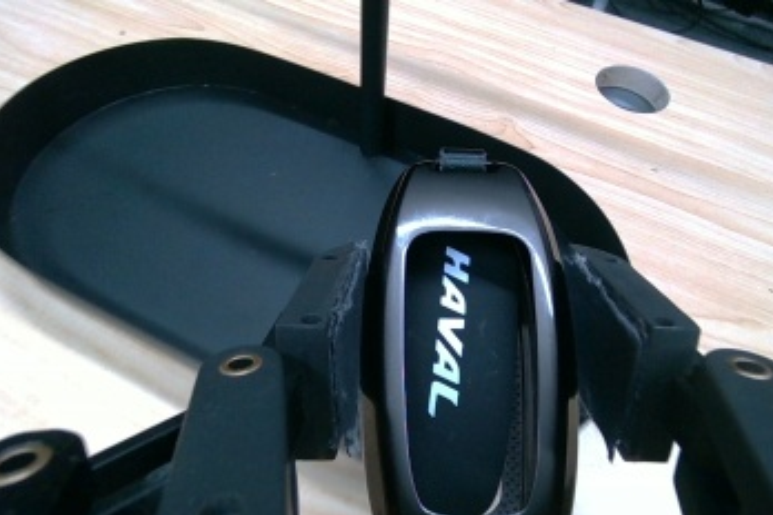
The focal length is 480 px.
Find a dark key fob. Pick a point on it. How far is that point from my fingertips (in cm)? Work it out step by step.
Where the fingertips would meet: at (463, 294), depth ~ 11.2 cm
Dark key fob: at (467, 349), depth ~ 8.7 cm
Forward = object depth - fingertip depth = 8.7 - 11.2 = -2.5 cm
Right of the fingertips ~ -0.1 cm
Down from the fingertips ~ 0.9 cm
Distance = sqrt(forward**2 + right**2 + down**2) = sqrt((-2.5)**2 + (-0.1)**2 + 0.9**2) = 2.7 cm
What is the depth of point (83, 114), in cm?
25.6
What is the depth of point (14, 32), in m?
0.299
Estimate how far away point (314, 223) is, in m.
0.235
